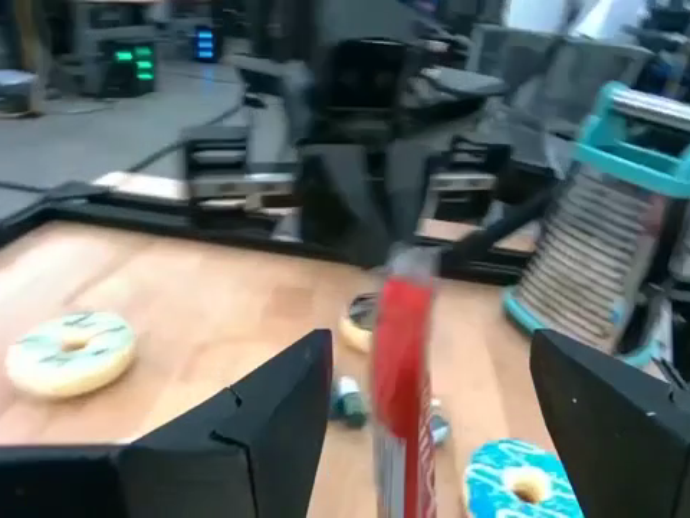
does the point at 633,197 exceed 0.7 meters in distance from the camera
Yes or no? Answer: no
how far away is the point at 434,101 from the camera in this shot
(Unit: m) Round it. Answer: ~0.94 meters
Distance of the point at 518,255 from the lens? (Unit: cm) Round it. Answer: ~61 centimeters
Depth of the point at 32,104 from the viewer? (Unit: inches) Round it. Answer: ~139 inches
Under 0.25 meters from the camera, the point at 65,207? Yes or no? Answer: no
